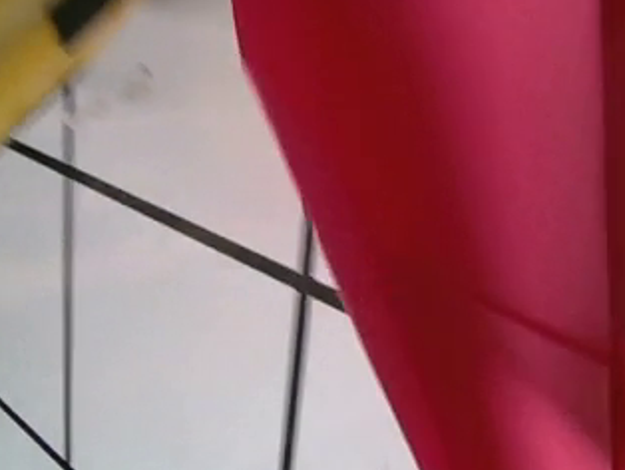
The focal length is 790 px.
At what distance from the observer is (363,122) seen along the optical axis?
0.140 metres

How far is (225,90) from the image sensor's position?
17.3cm

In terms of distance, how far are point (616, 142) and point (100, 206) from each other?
148 mm

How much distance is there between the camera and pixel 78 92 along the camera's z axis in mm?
219

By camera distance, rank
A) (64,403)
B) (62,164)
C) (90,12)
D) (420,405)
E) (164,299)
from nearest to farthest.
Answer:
(90,12) → (420,405) → (164,299) → (62,164) → (64,403)

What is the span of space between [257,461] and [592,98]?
0.116 metres

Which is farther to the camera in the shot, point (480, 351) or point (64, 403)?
point (64, 403)

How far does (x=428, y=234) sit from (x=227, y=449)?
3.46 inches

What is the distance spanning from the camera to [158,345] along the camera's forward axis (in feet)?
0.685

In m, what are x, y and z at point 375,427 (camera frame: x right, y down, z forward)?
(0.013, 0.038, 0.155)

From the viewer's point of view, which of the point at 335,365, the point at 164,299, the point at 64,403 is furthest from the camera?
the point at 64,403

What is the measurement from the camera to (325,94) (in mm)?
144

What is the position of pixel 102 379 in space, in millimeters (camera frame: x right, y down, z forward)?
(-62, 43, 235)

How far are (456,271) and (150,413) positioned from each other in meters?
0.117

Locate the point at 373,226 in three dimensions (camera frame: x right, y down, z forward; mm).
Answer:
(11, -2, 142)

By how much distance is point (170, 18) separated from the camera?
183 mm

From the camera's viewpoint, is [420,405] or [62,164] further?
[62,164]

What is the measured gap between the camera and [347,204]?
0.144 metres

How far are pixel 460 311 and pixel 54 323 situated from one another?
161 mm

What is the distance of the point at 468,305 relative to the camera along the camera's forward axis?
132 mm

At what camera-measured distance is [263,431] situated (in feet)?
0.595

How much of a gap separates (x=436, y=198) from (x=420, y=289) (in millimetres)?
17
